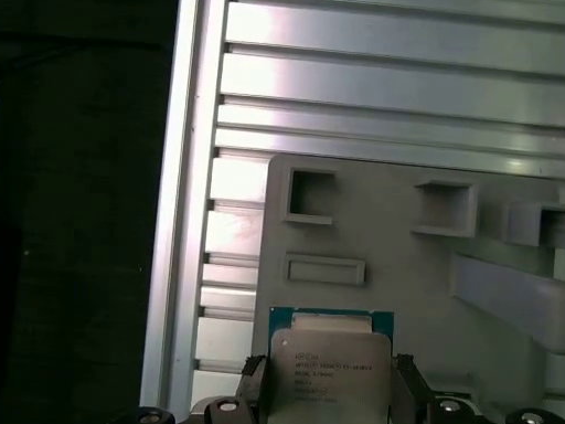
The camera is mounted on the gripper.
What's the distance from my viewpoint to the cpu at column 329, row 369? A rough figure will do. 0.15 m
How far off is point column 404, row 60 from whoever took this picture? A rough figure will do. 0.32 m
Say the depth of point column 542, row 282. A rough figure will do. 0.19 m
